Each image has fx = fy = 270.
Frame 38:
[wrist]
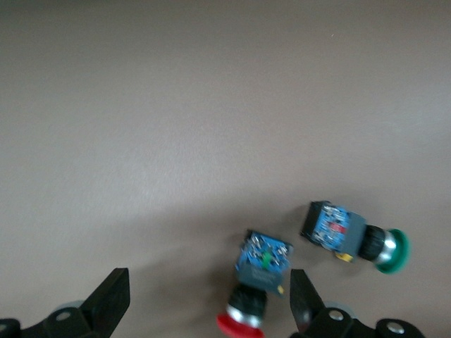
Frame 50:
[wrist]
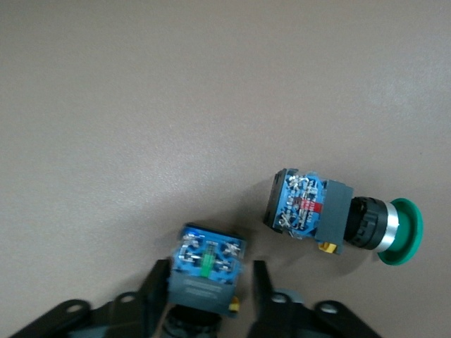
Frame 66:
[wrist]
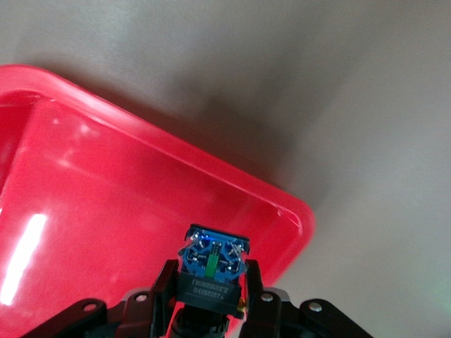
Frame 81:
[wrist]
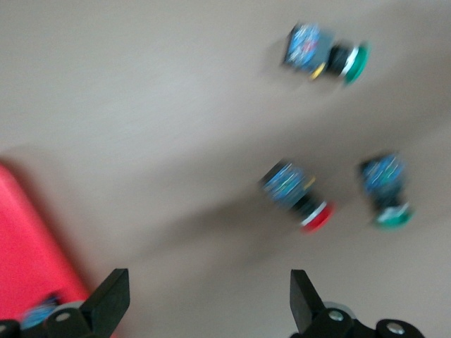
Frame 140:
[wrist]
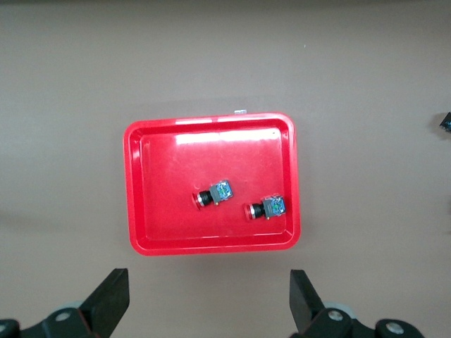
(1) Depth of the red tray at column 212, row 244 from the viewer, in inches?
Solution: 21.1 in
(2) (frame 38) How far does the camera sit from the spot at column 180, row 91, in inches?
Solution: 9.5 in
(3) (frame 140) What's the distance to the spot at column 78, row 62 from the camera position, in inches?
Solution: 21.8 in
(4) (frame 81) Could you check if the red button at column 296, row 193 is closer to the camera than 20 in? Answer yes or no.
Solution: yes
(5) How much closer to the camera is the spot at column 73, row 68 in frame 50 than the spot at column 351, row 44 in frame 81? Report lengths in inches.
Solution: 4.7 in
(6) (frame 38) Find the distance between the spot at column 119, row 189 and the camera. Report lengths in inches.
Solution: 9.0 in
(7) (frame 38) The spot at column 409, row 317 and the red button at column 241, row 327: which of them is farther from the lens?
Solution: the spot at column 409, row 317
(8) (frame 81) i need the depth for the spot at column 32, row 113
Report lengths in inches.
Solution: 10.7 in
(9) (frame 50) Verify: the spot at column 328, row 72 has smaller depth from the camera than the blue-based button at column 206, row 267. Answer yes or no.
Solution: no
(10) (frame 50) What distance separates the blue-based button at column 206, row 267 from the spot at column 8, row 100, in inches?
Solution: 6.3 in
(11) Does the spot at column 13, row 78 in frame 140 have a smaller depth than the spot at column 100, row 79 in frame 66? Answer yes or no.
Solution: no
